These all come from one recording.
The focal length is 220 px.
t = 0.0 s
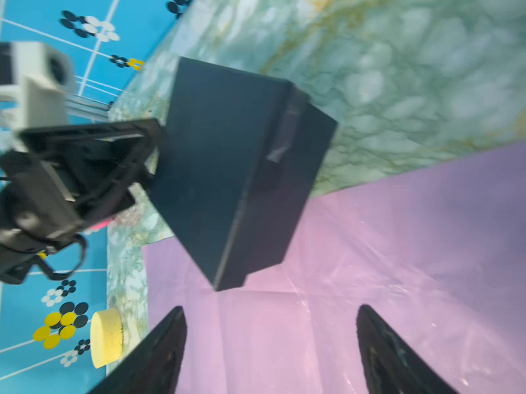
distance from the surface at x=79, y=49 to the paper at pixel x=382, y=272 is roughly 63.4 cm
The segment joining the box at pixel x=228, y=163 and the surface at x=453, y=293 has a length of 15.3 cm.
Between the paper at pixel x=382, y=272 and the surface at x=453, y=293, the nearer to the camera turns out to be the surface at x=453, y=293.
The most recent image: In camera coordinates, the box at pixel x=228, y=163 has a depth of 14.5 cm.
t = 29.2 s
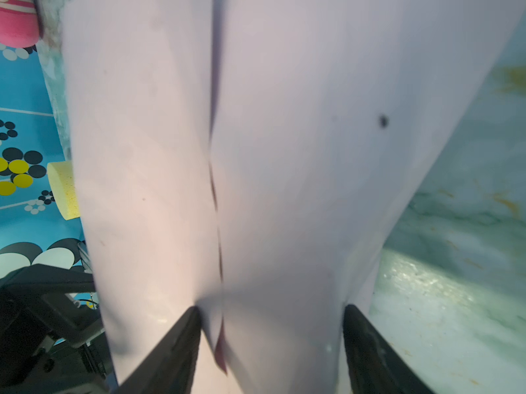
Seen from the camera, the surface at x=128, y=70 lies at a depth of 6.8 cm.
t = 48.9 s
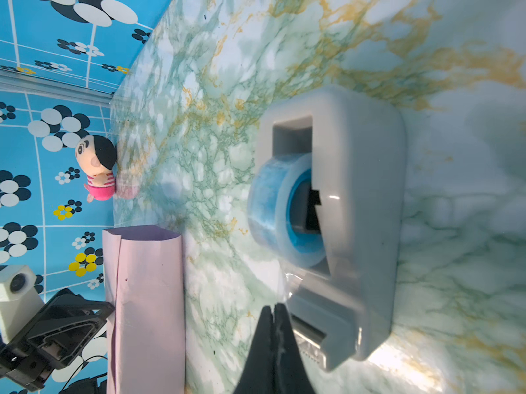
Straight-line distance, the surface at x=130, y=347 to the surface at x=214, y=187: 20.8 cm.
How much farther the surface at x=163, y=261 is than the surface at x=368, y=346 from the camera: 17.8 cm.
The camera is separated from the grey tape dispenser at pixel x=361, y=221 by 8.4 cm.
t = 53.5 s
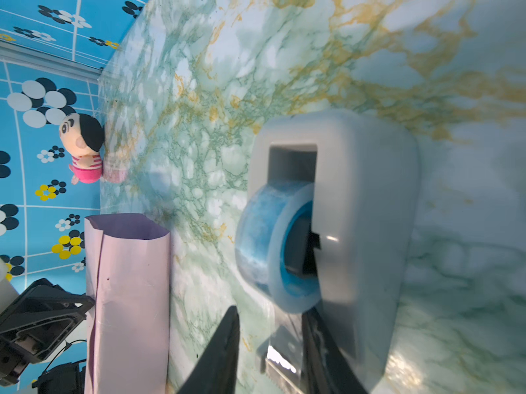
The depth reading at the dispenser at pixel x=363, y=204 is 6.6 cm.
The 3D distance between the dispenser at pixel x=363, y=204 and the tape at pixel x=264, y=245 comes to 3.3 cm.
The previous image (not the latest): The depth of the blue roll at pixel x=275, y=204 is 8.3 cm.
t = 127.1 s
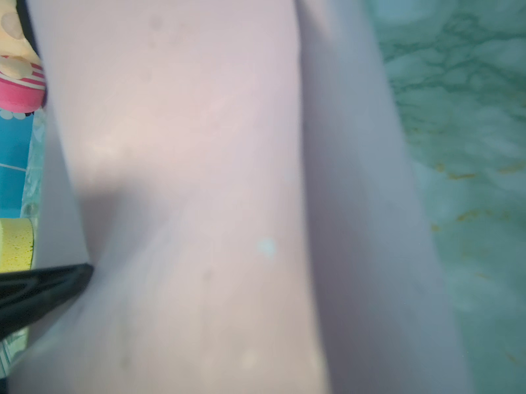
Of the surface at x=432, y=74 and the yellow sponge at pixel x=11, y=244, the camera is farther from the yellow sponge at pixel x=11, y=244.
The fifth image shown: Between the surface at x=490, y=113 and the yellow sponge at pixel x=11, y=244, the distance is 56.5 cm.
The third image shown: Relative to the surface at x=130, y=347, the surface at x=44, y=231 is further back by 41.7 cm.
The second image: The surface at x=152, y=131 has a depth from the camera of 7.0 cm.
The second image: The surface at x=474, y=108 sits 8.3 cm from the camera.
